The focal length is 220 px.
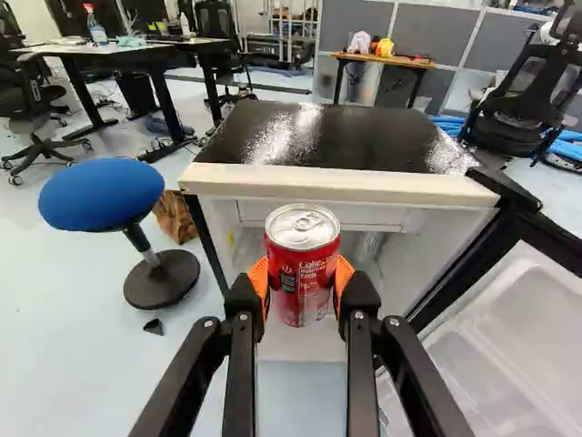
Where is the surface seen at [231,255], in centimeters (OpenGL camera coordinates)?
(-13.2, -5.3, -42.1)

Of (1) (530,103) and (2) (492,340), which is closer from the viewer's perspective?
(2) (492,340)

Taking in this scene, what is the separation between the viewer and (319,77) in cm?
290.9

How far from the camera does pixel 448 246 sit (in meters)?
0.373

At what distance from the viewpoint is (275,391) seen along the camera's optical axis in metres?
0.778

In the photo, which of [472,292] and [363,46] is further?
[363,46]

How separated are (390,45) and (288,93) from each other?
1873mm

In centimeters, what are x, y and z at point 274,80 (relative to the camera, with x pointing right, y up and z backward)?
(-48.8, 283.1, -415.2)

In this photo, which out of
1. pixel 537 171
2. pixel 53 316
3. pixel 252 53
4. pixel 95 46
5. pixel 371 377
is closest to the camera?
pixel 371 377

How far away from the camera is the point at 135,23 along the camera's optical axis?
1.641m

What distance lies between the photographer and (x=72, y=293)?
100.5 cm

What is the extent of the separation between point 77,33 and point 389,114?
2.623 m

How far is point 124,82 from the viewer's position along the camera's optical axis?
8.208 feet

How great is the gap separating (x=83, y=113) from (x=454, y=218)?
13.464ft

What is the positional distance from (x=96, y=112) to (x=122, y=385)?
2807 mm

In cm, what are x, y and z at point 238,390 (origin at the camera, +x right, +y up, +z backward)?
(-2.5, -6.8, -9.0)

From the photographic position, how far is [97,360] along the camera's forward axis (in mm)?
814

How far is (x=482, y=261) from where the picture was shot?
322mm

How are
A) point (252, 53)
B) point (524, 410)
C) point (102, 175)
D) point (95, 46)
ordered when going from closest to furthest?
1. point (524, 410)
2. point (102, 175)
3. point (95, 46)
4. point (252, 53)

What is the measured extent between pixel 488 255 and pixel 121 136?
309.1cm

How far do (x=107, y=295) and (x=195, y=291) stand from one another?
40.2 cm

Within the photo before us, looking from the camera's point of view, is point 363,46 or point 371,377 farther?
point 363,46

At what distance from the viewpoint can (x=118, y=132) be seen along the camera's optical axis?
233.9 centimetres
